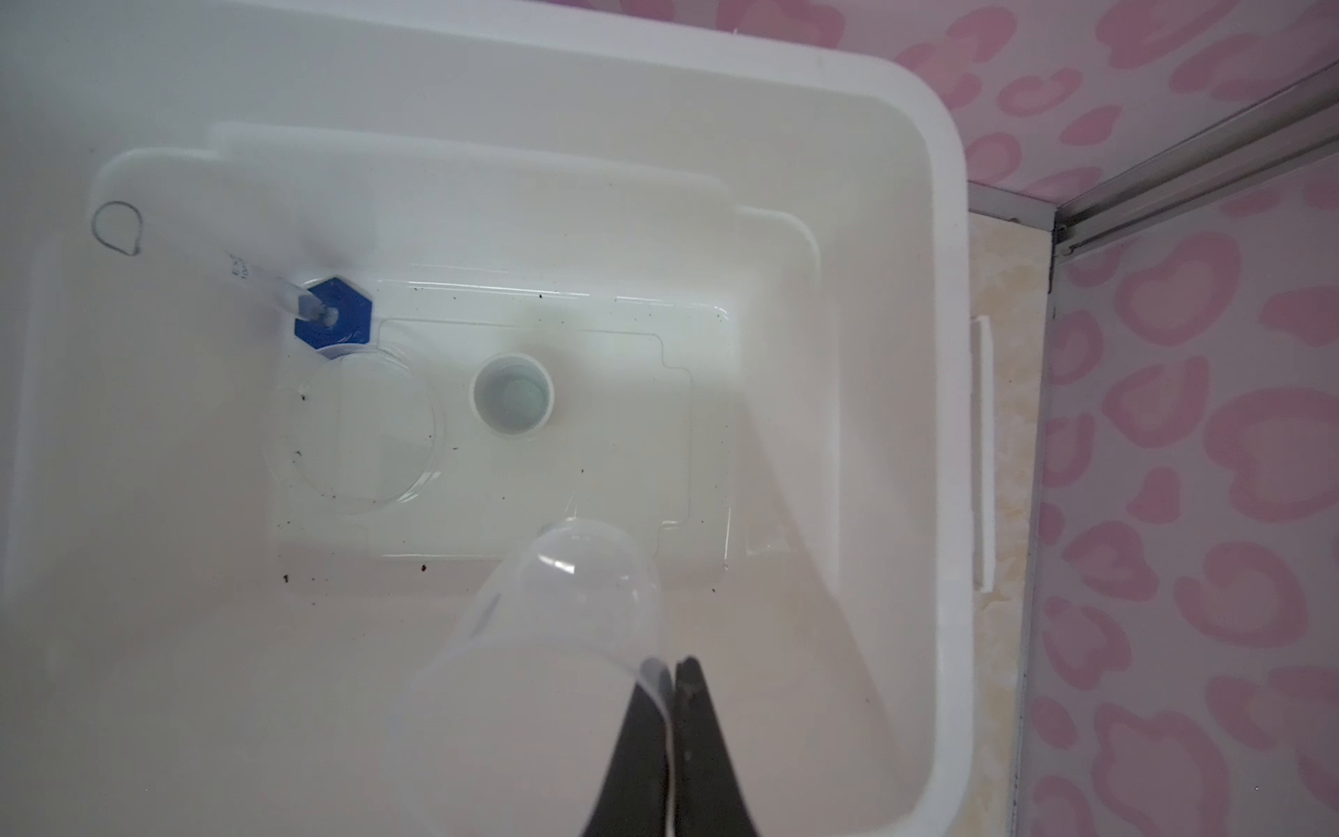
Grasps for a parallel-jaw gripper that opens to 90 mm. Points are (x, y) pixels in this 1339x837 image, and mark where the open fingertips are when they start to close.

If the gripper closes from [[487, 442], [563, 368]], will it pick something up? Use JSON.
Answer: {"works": true}

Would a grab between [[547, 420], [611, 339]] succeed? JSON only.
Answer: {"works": false, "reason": "finger_hits_object"}

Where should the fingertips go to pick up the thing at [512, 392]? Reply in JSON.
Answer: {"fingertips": [[490, 448], [550, 352]]}

